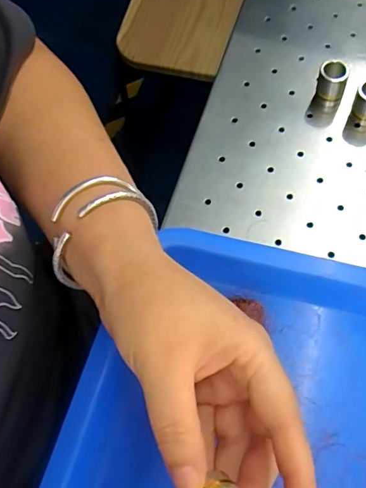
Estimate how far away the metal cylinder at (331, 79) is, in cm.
36.0
